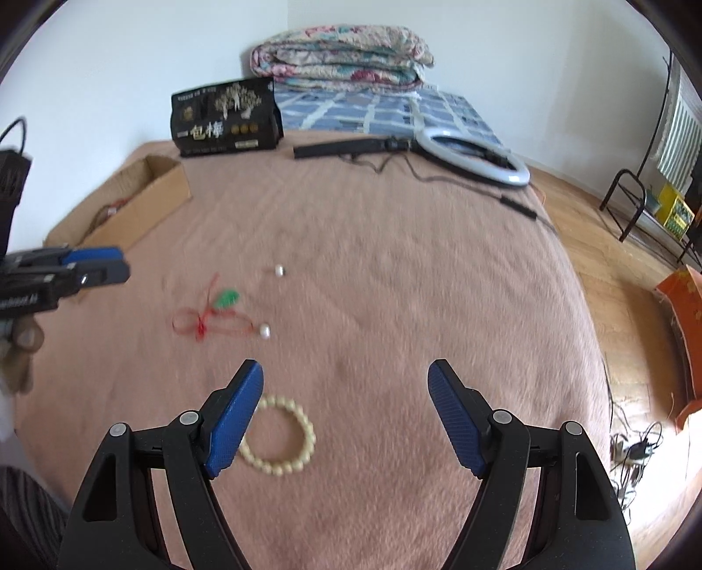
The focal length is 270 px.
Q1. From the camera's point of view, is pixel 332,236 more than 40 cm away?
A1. No

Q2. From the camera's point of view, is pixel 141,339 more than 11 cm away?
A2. Yes

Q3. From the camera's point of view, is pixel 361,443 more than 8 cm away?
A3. Yes

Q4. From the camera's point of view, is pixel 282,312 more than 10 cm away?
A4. Yes

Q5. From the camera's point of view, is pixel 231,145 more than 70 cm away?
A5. No

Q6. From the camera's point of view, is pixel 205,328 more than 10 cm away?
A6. Yes

